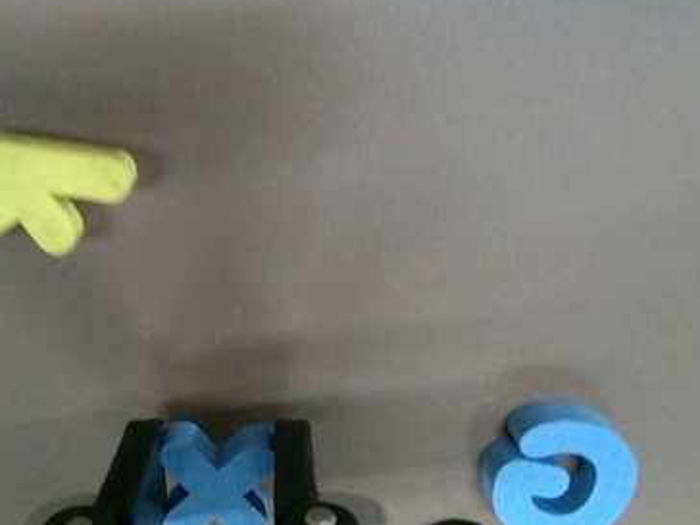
Estimate depth: the spot at pixel 575,77. 146 mm
Can you tell how far the blue curled letter @ 560,470 is from the camera? 171 mm
The spot at pixel 575,183: less than 70 mm from camera? no
please estimate depth for the spot at pixel 652,437 180 mm
Depth of the spot at pixel 37,10 from the viewer? 128 mm
How far away does the spot at pixel 502,220 sit from the point where this was shot? 155 mm
Straight-line distance, the spot at pixel 575,183 to the blue curled letter @ 560,470? 63 mm
At what distance from the camera does the spot at pixel 204,375 appear? 160 mm
